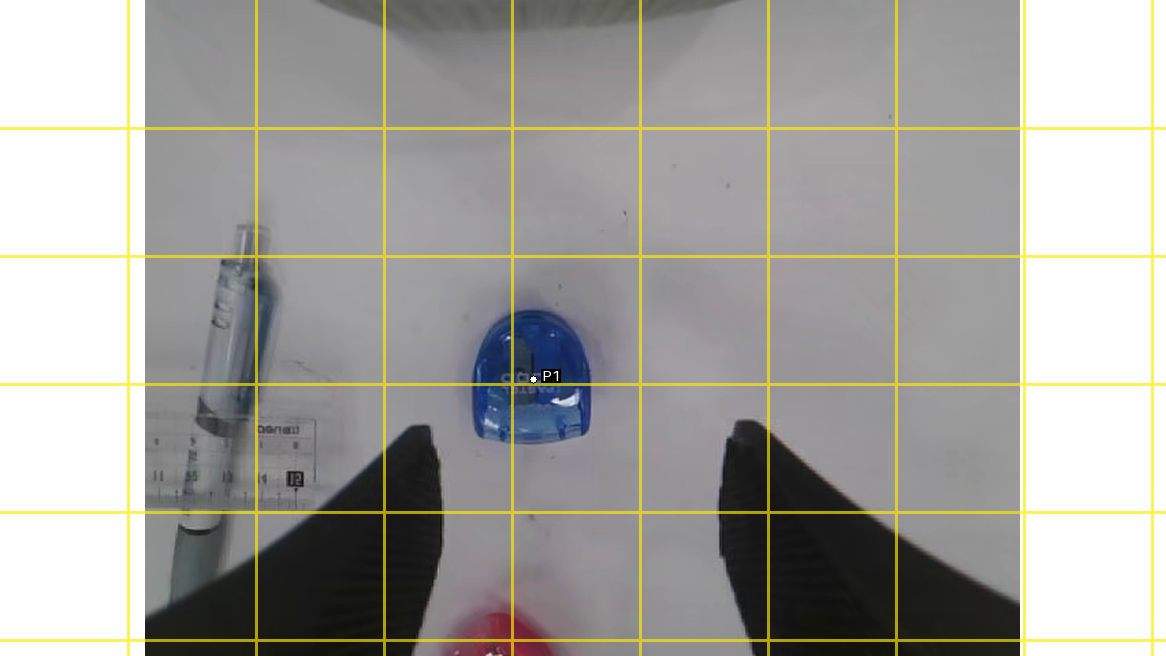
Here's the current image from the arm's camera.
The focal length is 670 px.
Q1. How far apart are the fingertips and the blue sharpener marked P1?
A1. 8.0cm

